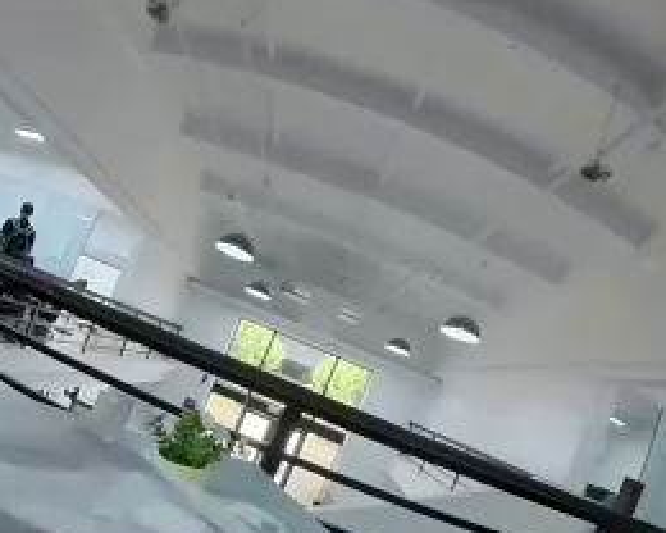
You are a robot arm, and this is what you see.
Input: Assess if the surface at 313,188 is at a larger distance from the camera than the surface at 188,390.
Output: no
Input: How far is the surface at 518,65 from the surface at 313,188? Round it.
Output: 306 cm
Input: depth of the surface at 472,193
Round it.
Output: 454 cm
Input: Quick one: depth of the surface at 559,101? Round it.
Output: 295 cm
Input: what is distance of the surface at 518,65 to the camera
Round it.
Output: 283 cm
